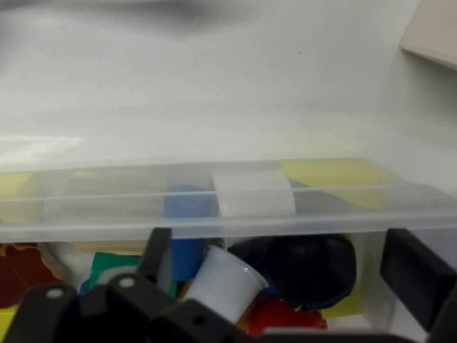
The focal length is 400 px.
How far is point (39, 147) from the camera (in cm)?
25.1
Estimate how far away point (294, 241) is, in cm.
25.9
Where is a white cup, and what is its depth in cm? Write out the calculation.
Location: (227, 285)
Endpoints: (198, 271), (253, 299)
Apparent size = √((253 − 198)² + (299 − 271)²) = 62 px
True size ≈ 4.3 cm
Distance from the camera = focal length × true size ÷ apparent size = 400 × 4.3 ÷ 62 = 27.7 cm
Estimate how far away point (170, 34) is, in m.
0.223
